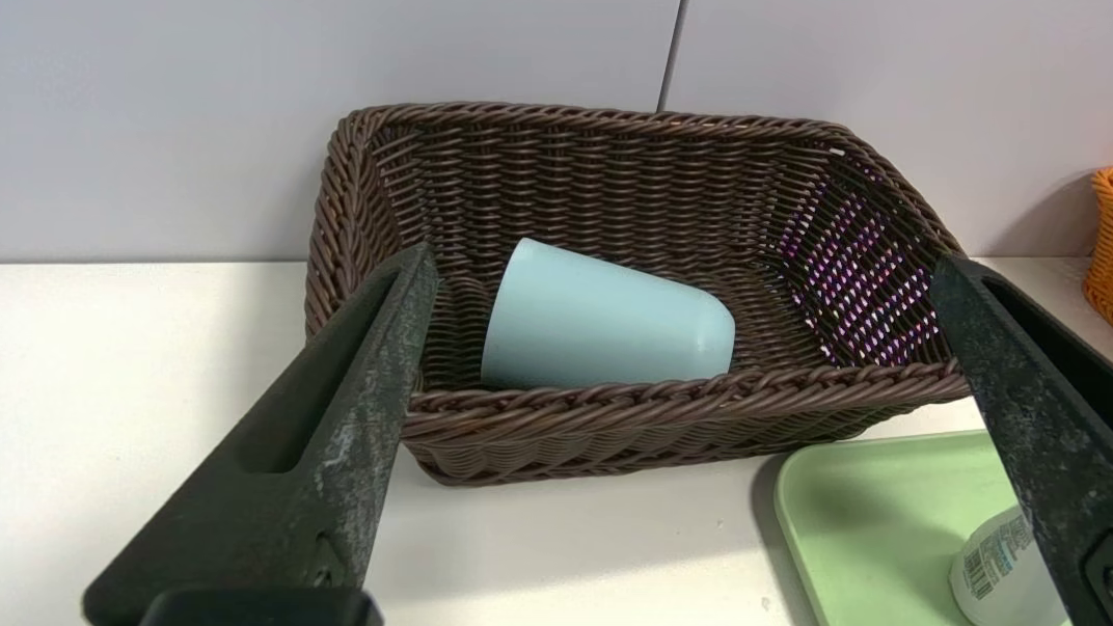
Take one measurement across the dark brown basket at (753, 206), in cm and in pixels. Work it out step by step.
Physical size ~ 18.8 cm
Edges: (626, 112), (640, 469)
Size in pixels = sqrt((640 - 626)**2 + (469 - 112)**2) = 357 px
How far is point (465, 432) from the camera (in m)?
0.22
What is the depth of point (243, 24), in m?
0.30
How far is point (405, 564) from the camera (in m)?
0.27
